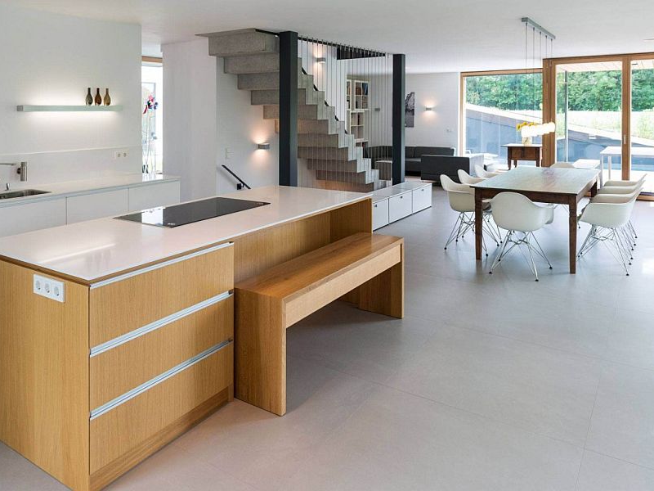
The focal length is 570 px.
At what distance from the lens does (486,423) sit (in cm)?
286

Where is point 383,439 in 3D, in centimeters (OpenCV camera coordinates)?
(27, 94, 272)

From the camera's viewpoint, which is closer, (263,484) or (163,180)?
(263,484)

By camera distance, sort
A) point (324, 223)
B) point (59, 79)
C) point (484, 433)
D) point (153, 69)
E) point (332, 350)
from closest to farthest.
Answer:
point (484, 433) < point (332, 350) < point (324, 223) < point (59, 79) < point (153, 69)

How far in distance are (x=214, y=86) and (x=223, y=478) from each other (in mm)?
6285

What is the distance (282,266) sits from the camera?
3.56m

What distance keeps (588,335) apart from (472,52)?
7044 mm

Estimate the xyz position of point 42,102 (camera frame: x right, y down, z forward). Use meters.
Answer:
(-2.72, -1.36, 5.39)

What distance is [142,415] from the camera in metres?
2.52

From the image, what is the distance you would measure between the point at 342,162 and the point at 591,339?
18.0 ft

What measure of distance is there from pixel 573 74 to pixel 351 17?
642 centimetres

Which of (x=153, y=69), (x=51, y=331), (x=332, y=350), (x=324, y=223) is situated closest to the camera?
(x=51, y=331)

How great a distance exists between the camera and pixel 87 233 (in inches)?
114

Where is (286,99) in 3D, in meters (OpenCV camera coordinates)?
(-0.50, -1.79, 6.94)

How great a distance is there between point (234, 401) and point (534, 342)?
2.11 meters

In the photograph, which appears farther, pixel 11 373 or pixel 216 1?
pixel 216 1

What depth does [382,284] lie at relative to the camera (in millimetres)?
4438

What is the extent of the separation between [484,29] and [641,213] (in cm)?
421

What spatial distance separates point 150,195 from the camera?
5.78m

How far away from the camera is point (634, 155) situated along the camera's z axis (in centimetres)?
1040

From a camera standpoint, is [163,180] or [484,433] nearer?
[484,433]

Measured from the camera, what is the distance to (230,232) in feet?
9.79

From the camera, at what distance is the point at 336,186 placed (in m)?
9.77
